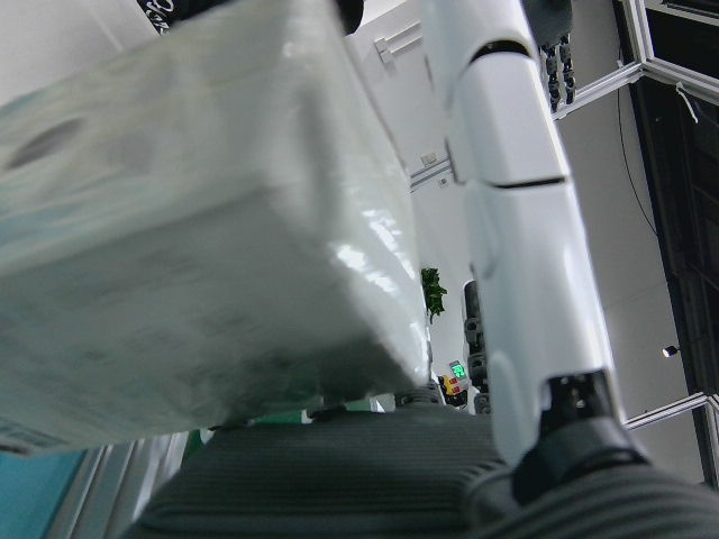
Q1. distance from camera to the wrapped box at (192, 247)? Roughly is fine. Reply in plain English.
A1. From where the picture was taken, the wrapped box at (192, 247) is about 12 centimetres away.

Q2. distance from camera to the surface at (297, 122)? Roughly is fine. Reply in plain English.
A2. From where the picture was taken, the surface at (297, 122) is about 12 centimetres away.

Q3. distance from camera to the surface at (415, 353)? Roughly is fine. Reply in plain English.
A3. From where the picture was taken, the surface at (415, 353) is about 17 centimetres away.

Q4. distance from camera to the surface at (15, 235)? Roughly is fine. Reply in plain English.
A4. From where the picture was taken, the surface at (15, 235) is about 13 centimetres away.

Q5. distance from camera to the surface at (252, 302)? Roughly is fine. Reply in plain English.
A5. From where the picture was taken, the surface at (252, 302) is about 14 centimetres away.

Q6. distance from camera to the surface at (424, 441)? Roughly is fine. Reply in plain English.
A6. From where the picture was taken, the surface at (424, 441) is about 10 centimetres away.

